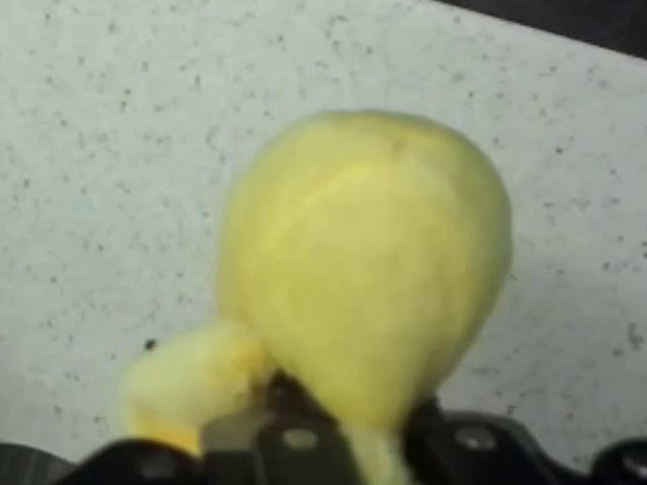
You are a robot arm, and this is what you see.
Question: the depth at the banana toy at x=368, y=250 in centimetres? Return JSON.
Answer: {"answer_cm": 15.4}

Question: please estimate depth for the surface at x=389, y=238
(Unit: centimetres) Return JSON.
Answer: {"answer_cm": 15.4}

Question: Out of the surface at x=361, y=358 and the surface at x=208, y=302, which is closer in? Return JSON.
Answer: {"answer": "surface at x=361, y=358"}

